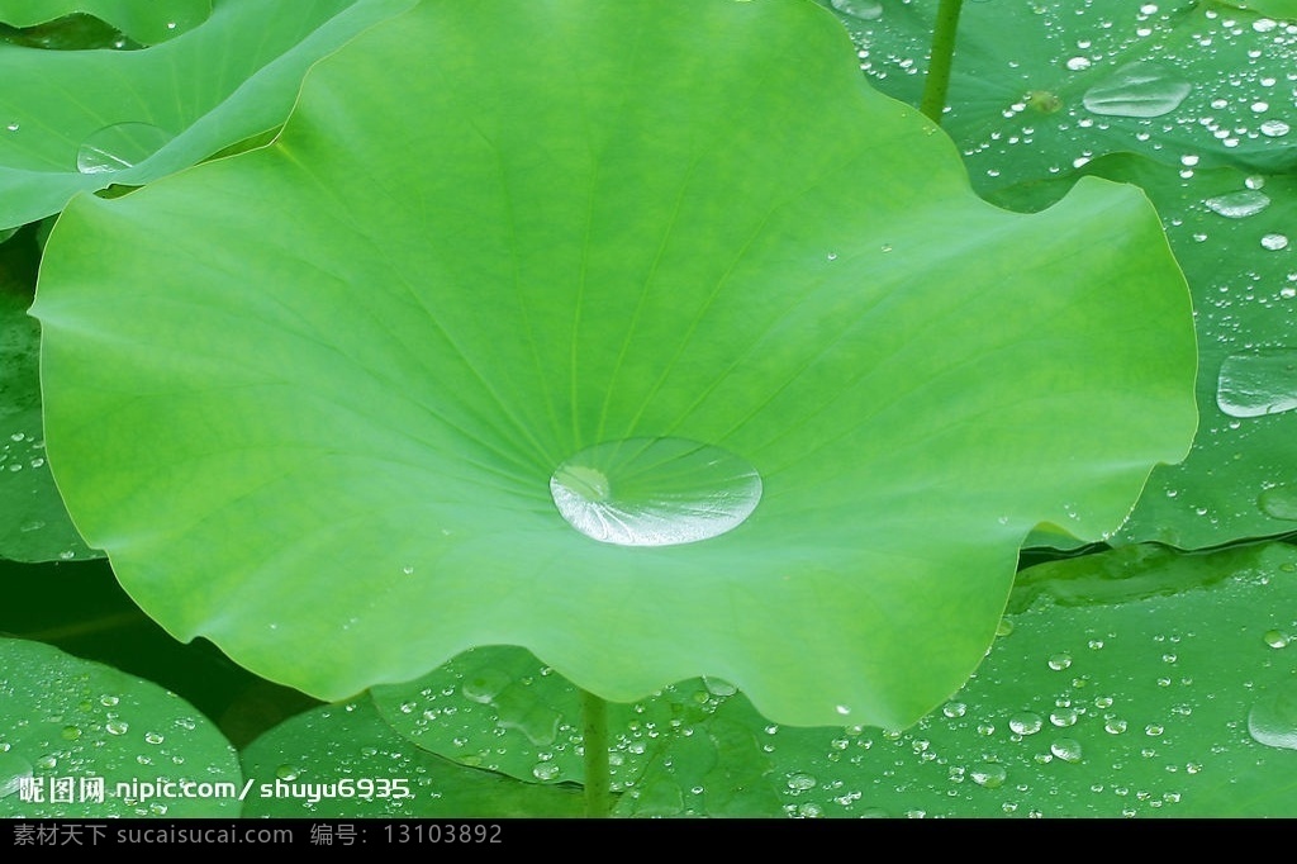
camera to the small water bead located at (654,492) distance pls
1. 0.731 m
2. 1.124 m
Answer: 1
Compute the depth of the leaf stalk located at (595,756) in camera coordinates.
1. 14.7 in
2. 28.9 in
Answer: 2
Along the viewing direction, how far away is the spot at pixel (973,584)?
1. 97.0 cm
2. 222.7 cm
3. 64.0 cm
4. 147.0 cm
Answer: 3
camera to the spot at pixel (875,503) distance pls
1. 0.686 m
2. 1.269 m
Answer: 1
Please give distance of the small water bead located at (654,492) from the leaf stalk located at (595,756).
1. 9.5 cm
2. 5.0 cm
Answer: 1
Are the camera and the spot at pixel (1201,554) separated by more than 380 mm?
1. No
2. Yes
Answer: 2
